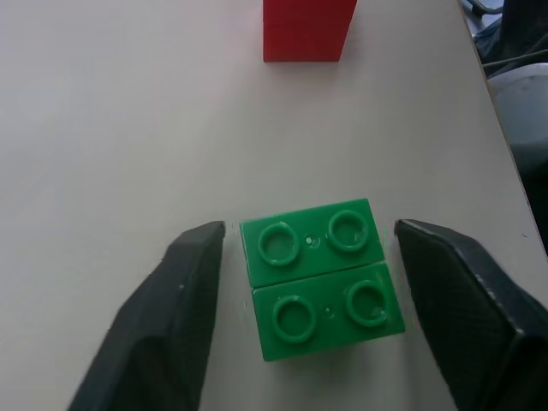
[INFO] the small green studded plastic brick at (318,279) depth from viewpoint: 83 mm
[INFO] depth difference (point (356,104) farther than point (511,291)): 64 mm
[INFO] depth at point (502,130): 122 mm
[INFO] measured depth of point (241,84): 128 mm
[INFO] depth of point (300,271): 83 mm
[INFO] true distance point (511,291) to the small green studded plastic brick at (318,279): 39 mm
